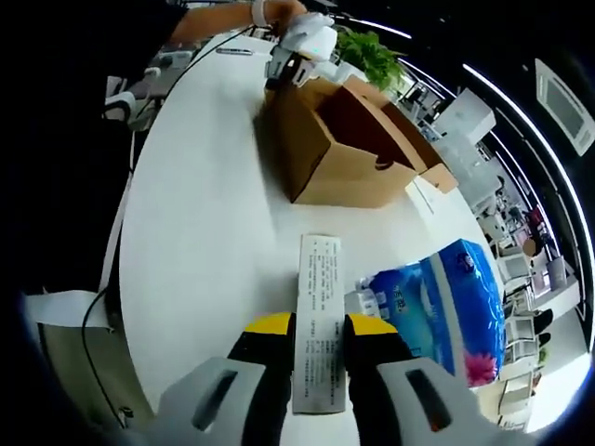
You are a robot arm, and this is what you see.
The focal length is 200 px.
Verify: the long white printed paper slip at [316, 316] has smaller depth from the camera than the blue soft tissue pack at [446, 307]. Yes
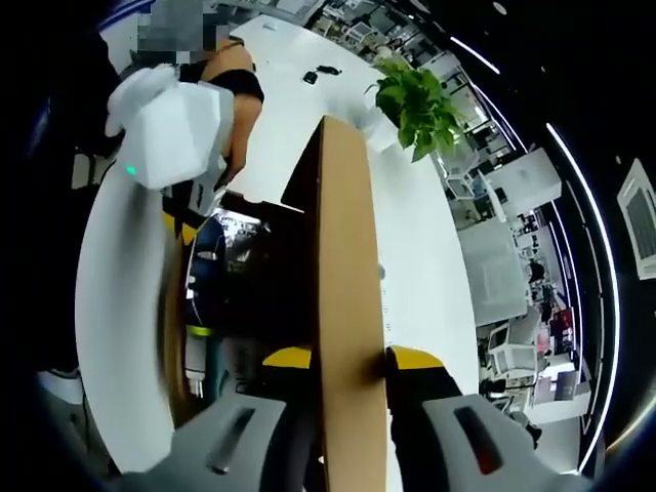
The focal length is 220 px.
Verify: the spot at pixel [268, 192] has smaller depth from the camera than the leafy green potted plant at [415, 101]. Yes
